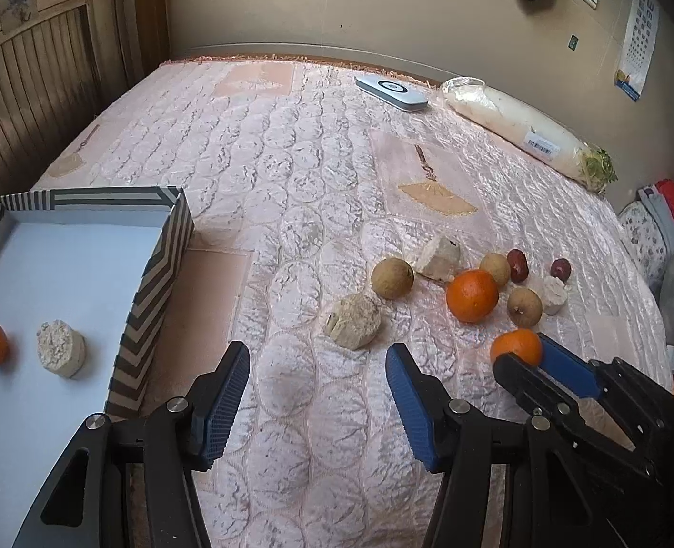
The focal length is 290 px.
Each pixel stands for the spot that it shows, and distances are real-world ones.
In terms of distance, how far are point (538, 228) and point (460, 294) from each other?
18.0cm

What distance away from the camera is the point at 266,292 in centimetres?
16.3

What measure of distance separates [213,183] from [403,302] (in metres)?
0.164

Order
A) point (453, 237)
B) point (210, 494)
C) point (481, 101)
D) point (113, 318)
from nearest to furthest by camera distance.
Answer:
point (210, 494), point (113, 318), point (453, 237), point (481, 101)

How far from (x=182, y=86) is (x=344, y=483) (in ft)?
1.553

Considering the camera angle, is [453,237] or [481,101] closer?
[453,237]

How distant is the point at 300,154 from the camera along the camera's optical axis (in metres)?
0.241

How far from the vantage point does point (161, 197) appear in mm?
153

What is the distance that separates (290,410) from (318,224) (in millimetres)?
121

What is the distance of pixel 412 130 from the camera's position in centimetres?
30.4

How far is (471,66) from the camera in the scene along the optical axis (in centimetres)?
54.5

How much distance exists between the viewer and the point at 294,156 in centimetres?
23.7

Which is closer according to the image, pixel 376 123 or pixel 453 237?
pixel 453 237

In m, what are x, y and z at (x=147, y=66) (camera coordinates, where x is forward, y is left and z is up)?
(0.432, 0.412, 0.475)

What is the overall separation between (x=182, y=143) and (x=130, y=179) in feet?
0.206

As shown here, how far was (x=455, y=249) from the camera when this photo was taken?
17.4 centimetres

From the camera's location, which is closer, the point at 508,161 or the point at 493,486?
the point at 493,486

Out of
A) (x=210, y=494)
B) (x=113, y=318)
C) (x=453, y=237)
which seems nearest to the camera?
(x=210, y=494)

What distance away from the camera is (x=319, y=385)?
0.460ft

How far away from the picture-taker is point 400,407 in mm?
99

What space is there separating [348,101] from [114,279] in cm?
32.0

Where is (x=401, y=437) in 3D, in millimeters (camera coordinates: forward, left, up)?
(132, -35, -83)

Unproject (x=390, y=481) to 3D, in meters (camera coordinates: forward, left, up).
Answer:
(0.117, -0.029, -0.102)
